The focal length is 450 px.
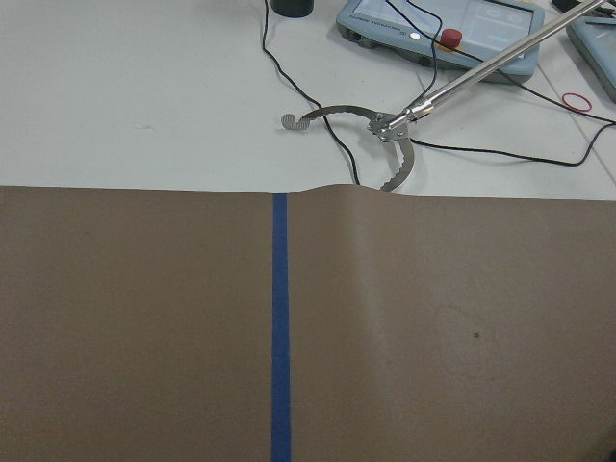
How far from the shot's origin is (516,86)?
64.7cm

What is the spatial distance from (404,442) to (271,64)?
1.755ft

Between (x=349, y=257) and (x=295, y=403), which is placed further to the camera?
(x=349, y=257)

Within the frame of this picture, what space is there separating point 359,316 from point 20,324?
19.9 centimetres

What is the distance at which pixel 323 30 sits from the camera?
70.1cm

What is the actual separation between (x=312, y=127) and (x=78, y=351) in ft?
1.261

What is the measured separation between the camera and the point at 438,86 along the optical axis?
2.067 ft

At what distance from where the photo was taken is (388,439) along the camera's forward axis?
23.5cm

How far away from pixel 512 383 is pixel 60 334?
0.860ft

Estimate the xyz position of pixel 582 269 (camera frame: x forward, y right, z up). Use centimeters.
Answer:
(31.5, 19.4, -2.6)

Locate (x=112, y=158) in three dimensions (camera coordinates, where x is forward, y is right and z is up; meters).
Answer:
(0.490, -0.215, 0.082)

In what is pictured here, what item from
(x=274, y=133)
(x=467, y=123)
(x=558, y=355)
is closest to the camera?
(x=558, y=355)

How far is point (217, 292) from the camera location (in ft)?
0.922

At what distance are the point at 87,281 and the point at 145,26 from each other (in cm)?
52.4

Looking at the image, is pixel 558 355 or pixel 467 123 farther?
pixel 467 123

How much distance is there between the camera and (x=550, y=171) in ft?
1.774

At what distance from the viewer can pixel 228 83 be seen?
594 mm

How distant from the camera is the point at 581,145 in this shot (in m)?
0.576

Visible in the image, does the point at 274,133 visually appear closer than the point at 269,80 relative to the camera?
Yes

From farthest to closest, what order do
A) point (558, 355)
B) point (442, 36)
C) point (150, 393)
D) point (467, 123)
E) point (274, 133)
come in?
1. point (442, 36)
2. point (467, 123)
3. point (274, 133)
4. point (558, 355)
5. point (150, 393)

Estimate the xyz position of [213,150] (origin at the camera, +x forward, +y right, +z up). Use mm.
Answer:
(512, -109, 95)

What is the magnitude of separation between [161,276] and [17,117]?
375 mm

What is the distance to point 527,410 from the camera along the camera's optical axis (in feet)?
0.822
